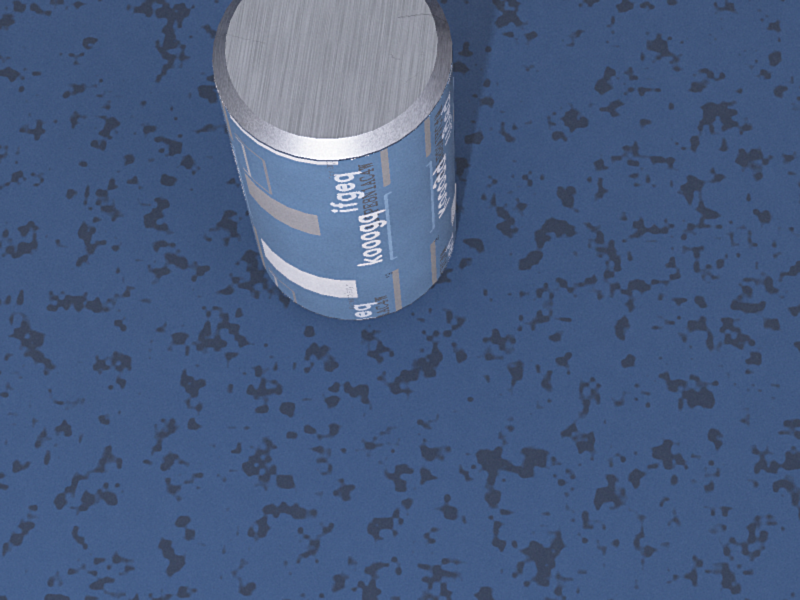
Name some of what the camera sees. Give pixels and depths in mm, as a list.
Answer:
- can [343,146]: 493 mm

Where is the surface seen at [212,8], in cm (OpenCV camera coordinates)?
(-6.6, -10.3, 65.1)

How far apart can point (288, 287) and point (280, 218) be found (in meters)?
0.06

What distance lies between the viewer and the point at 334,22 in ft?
1.66

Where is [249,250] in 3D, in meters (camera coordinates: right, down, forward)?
(-0.050, -0.016, 0.614)

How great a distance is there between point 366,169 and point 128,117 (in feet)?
0.53

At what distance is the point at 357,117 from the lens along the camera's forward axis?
1.621 feet

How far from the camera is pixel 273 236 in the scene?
0.56 m

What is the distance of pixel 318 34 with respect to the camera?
50.4 cm

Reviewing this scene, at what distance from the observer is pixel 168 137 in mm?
632

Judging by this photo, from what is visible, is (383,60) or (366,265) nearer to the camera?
(383,60)

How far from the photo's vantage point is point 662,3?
0.65m

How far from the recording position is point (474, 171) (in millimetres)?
623

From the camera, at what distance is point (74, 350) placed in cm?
60.3

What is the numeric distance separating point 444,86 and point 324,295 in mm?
105

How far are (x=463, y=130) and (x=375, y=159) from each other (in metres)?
0.14

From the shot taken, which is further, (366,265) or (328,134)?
(366,265)

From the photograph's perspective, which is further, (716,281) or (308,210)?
(716,281)
